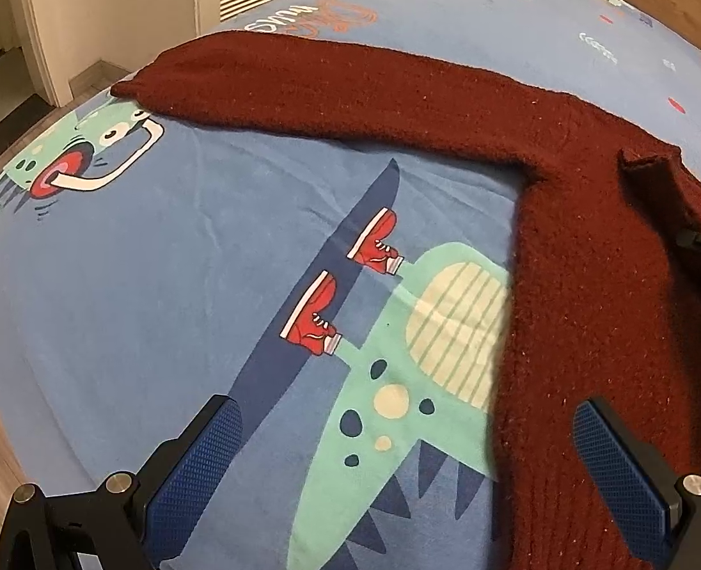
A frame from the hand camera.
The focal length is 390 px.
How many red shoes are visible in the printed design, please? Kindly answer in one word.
Two

How far is the spot at pixel (483, 554) beyond the spot at pixel (699, 487) as seen from the camera? Answer in a sentence.
From the camera, the spot at pixel (483, 554) is more distant than the spot at pixel (699, 487) by 104 millimetres.

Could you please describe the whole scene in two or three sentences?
A dark red knitted garment with a long sleeve stretched out to the left lies on a blue sheet printed with cartoon characters. The print includes a mint-green creature wearing red shoes on a dark blue board. Two gripper fingers with blue textured pads reach in from the bottom of the view.

At what distance from the camera does the spot at pixel (267, 87) appear? Answer in a sentence.
Looking through the camera, the spot at pixel (267, 87) is about 298 millimetres away.

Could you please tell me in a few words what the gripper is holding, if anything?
Nothing; it is open.

